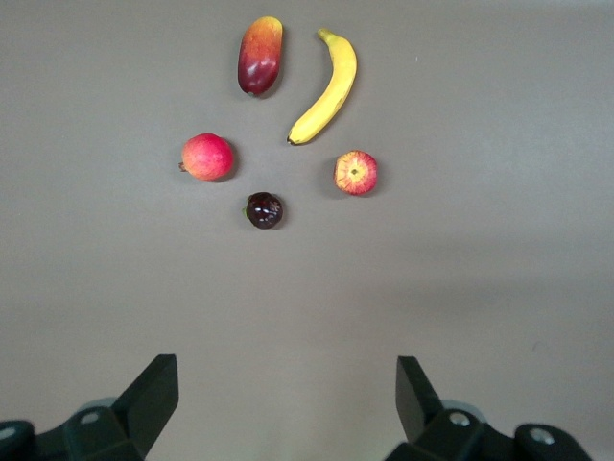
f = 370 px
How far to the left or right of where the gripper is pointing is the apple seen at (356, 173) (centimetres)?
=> right: 8.0
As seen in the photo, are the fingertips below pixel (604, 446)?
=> no
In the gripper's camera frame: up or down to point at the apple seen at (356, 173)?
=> up
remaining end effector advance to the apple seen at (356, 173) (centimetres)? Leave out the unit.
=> 41.5
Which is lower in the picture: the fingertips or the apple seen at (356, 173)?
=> the fingertips
